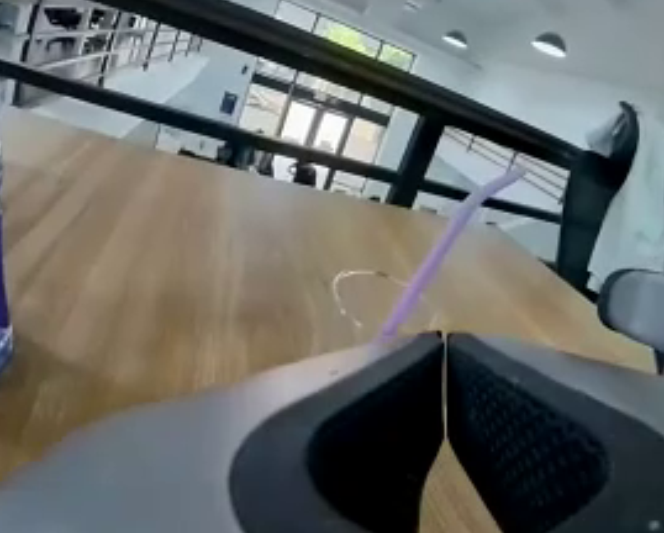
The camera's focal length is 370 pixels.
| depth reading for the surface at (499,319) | 19.1 inches |
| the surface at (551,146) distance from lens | 33.1 inches |
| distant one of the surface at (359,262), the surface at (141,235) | the surface at (359,262) |
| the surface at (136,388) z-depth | 10.6 inches |
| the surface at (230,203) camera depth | 21.3 inches |
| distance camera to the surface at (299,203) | 24.4 inches |
